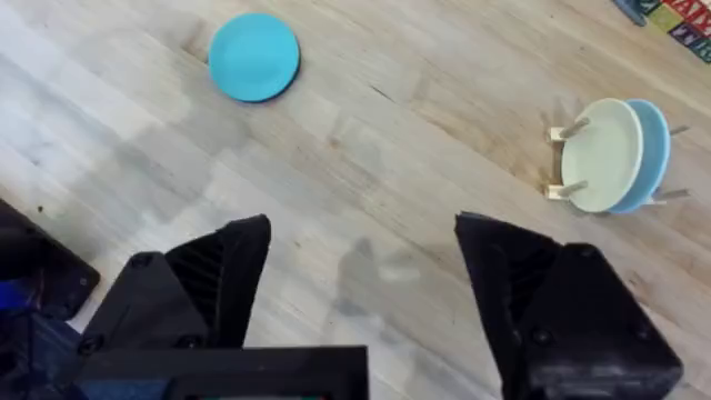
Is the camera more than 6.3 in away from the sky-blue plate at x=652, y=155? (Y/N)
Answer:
Y
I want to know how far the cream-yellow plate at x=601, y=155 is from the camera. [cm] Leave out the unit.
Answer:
40.4
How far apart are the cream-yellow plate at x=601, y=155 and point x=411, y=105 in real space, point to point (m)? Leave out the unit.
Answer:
0.212
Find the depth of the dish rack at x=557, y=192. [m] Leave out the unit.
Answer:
0.460
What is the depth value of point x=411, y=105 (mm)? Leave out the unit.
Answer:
496
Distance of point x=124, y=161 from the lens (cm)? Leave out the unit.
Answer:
51.3
